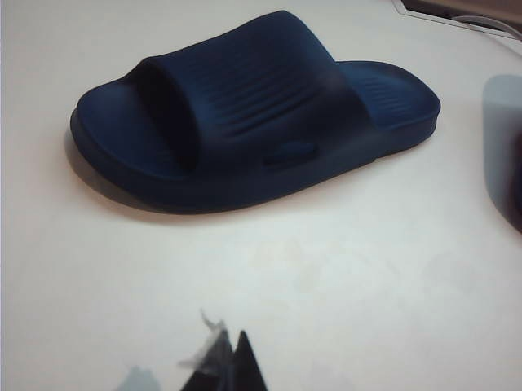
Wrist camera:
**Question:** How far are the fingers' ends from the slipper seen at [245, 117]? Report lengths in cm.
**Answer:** 13.3 centimetres.

